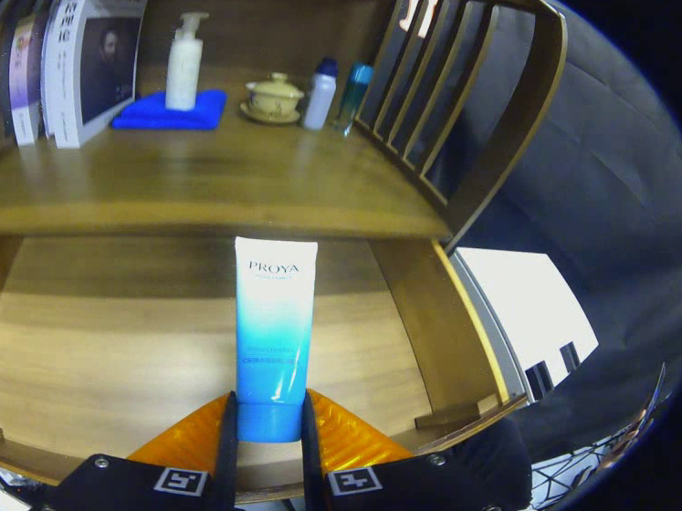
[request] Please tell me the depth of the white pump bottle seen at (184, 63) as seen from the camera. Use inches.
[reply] 10.5 inches.
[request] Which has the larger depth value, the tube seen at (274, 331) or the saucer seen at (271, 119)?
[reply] The saucer.
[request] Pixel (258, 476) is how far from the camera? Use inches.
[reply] 6.9 inches.
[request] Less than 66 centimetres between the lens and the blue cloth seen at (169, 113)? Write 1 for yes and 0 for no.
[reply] 1
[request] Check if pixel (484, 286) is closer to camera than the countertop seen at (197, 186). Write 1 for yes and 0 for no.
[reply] 0
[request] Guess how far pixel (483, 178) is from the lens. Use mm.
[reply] 277 millimetres.
